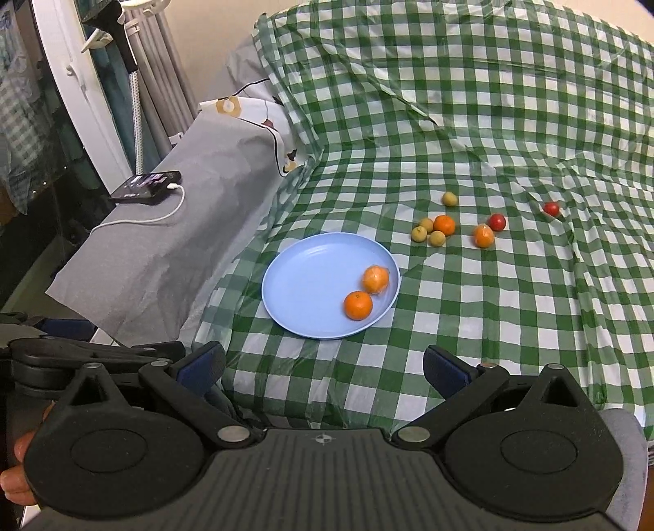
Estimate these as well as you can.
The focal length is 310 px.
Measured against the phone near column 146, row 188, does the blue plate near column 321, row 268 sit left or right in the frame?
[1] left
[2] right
[2] right
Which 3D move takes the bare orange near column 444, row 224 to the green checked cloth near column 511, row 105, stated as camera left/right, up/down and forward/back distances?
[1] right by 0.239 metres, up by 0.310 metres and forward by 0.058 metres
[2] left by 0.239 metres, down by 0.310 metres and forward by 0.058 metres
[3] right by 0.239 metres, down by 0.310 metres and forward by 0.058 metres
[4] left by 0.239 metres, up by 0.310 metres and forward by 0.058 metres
[1] right by 0.239 metres, up by 0.310 metres and forward by 0.058 metres
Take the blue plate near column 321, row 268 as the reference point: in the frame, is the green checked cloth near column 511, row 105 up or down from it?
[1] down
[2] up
[2] up
